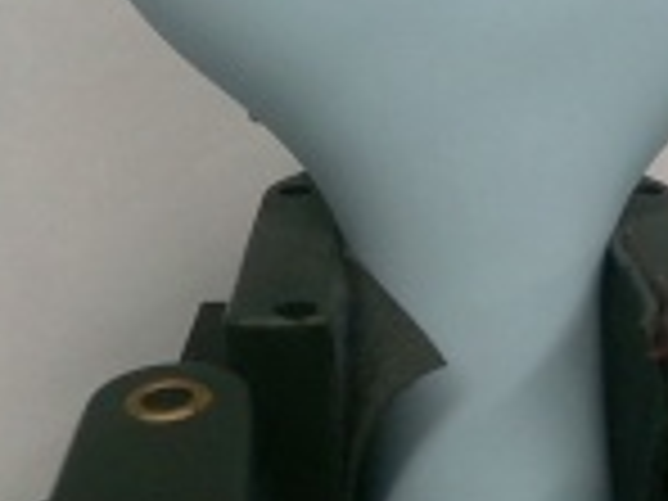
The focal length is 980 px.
- Give the depth of the spot at pixel [20, 327] relative to the camera.
- 15.8 cm
- Of the spot at pixel [507, 151] and the spot at pixel [74, 15], which is a longer way from the camera?
- the spot at pixel [74, 15]
- Ranking the spot at pixel [65, 304] and the spot at pixel [408, 169] by distance from the camera, which comes out farther?
- the spot at pixel [65, 304]
